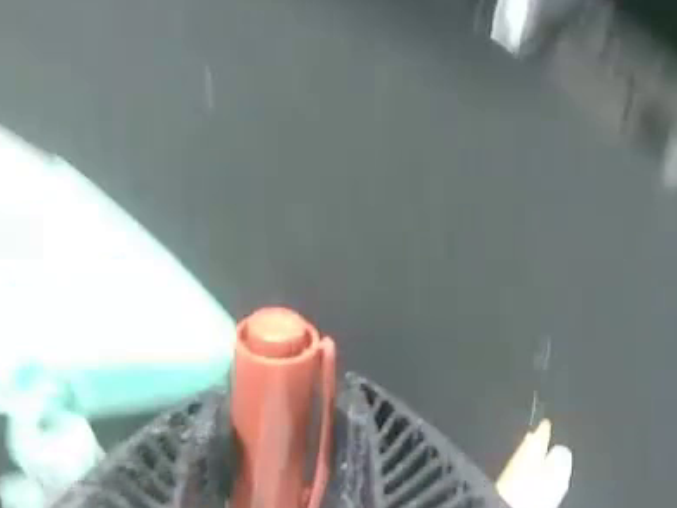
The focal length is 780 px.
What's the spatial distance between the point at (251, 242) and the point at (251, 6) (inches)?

It's about 6.0 in.

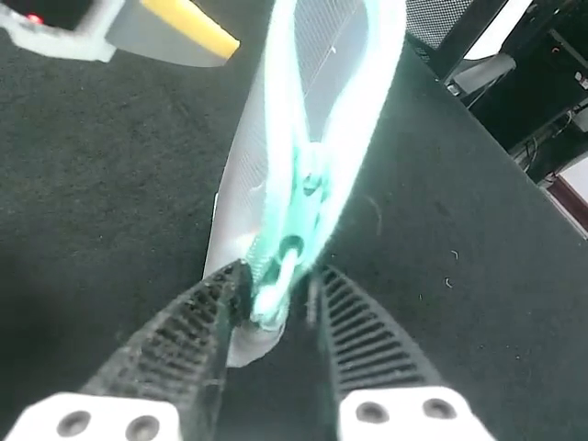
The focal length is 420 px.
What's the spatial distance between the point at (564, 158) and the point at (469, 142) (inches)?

It's about 63.5 in.

